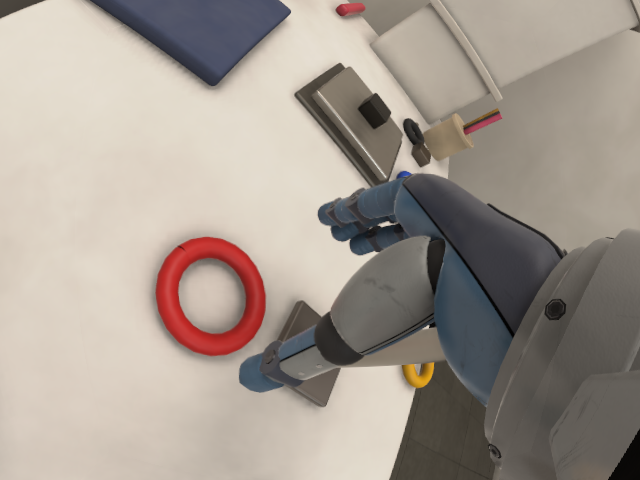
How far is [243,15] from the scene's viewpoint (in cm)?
30.3

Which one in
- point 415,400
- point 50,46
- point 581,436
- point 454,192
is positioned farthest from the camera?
point 415,400

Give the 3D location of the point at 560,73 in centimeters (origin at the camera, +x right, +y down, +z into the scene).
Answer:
(85.4, -59.1, 76.3)

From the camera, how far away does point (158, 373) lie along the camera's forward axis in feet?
0.556

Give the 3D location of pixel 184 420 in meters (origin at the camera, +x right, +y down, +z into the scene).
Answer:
(-0.090, 0.119, 0.169)

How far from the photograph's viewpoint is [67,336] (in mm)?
136

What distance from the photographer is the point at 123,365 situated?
15.5 cm

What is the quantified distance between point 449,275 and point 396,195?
0.051 m

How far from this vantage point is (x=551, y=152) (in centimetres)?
97.3

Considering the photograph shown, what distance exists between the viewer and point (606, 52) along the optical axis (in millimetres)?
614

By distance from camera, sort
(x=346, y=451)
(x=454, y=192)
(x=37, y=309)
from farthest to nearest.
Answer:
1. (x=346, y=451)
2. (x=37, y=309)
3. (x=454, y=192)

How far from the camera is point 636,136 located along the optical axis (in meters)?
0.729

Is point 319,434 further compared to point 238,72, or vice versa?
point 238,72

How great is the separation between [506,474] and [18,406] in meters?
0.219

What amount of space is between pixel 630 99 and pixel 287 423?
4.708 feet

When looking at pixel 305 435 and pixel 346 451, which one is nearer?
pixel 305 435

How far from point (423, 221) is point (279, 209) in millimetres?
208

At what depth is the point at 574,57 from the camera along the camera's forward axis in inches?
27.43

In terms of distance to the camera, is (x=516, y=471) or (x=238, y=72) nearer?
(x=516, y=471)

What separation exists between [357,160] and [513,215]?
1.190 meters

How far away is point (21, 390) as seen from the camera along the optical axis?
10.3cm

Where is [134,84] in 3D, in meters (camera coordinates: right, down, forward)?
(-0.157, -0.132, 0.209)

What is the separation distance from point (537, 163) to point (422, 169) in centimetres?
84.6
